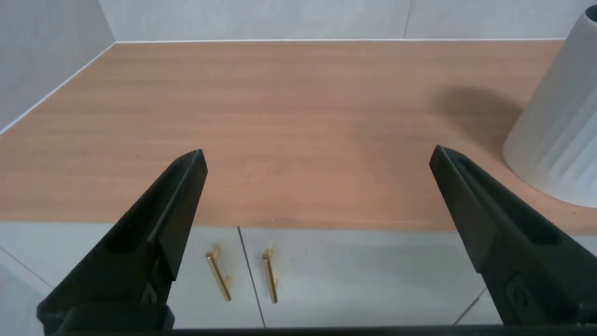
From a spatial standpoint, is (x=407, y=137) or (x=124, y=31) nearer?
(x=407, y=137)

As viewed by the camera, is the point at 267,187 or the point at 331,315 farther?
the point at 331,315

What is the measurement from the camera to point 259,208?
1.295ft

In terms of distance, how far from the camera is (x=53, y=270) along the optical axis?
51.5 cm

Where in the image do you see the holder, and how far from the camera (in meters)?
[560,121], 0.369 meters

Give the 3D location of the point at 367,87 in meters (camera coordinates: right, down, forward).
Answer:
(0.146, -0.174, 0.642)

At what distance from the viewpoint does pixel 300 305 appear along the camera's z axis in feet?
2.02

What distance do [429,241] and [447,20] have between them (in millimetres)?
662

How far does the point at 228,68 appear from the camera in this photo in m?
0.72

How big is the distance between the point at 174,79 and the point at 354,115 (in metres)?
0.41

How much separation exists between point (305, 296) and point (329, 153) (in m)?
0.28

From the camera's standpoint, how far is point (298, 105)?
1.933ft

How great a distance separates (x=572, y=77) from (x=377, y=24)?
0.55 m

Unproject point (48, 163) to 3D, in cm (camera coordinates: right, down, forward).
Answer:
(-39.2, -1.0, 47.3)

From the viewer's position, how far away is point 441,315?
64.0cm

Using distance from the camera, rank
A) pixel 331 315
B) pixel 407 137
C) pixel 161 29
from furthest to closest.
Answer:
pixel 161 29
pixel 331 315
pixel 407 137

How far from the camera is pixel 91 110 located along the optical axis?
58.5 cm

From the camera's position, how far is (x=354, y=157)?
18.57 inches
